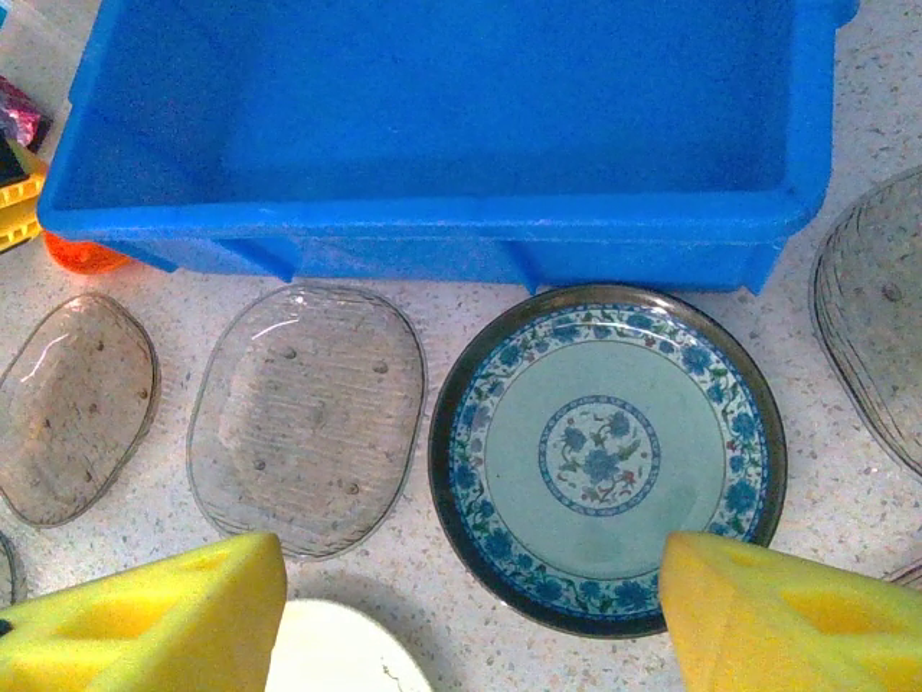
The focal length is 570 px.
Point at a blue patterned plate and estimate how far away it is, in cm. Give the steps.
Location: (607, 421)
Edge pixels: (468, 567), (737, 343)
Span in the image = sqrt((737 - 468)**2 + (567 - 343)**2) = 350 px
Actual span ~ 14.9 cm
Distance from the camera = focal length * actual span / span in the image = 570 * 14.9 / 350 = 24.3 cm
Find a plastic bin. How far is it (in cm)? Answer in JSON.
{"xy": [533, 143], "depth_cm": 30.5}
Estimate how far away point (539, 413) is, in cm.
26.8
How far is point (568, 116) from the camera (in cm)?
30.2
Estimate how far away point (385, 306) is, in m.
0.32
